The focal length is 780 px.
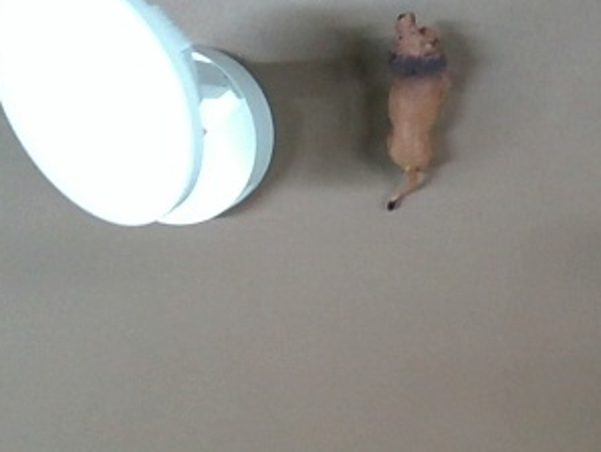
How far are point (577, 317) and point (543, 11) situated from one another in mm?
205

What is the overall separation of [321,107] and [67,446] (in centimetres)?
35.0

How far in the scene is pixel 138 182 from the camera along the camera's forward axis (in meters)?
0.351

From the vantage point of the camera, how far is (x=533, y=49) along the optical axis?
483 millimetres

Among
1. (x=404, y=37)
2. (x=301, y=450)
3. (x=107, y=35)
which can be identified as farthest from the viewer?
(x=301, y=450)

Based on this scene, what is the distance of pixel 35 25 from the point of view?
0.339 m

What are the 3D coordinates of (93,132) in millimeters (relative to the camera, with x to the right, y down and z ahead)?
(-88, -41, 353)

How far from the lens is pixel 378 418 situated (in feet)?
1.885

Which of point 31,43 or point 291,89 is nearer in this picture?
point 31,43

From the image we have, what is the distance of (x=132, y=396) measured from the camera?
62.6 cm

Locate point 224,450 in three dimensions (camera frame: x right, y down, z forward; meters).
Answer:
(-0.057, 0.175, 0.616)

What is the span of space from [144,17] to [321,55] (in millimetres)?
227

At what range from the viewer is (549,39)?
18.83 inches

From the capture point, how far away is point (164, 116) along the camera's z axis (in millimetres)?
319

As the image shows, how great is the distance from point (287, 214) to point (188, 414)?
18.3 cm

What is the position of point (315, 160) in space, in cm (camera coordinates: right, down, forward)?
(1.2, -4.5, 53.9)

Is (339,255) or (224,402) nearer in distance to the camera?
(339,255)

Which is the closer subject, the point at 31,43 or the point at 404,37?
the point at 31,43

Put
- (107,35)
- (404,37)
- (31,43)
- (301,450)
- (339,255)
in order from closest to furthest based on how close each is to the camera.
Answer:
(107,35) < (31,43) < (404,37) < (339,255) < (301,450)

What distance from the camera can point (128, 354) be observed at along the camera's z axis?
61.7 cm

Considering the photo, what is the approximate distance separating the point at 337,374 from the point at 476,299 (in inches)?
4.66

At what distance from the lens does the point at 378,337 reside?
559 millimetres

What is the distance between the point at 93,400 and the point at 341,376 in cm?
20.4
